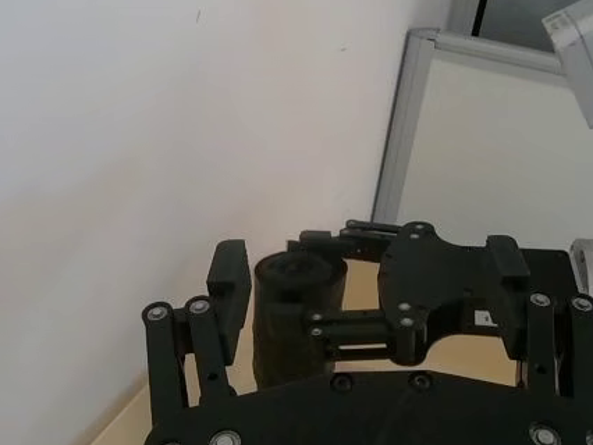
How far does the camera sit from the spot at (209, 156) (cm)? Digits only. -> 32.9
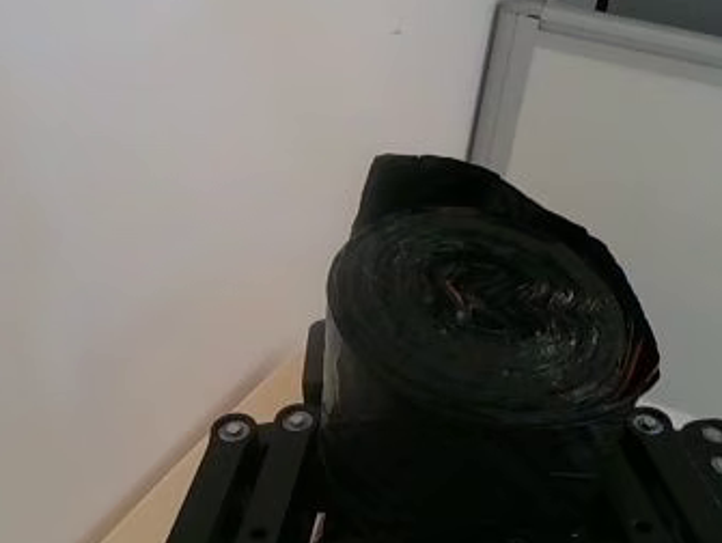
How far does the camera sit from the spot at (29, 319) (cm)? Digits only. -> 25.9
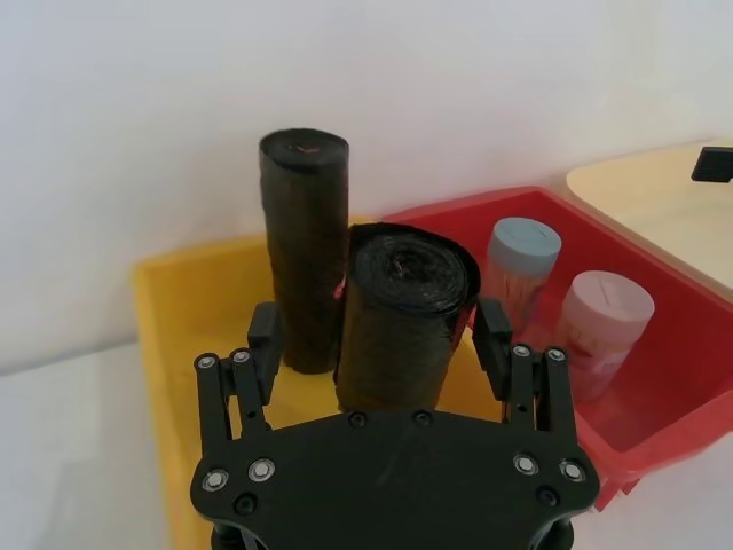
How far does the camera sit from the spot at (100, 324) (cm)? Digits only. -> 32.0
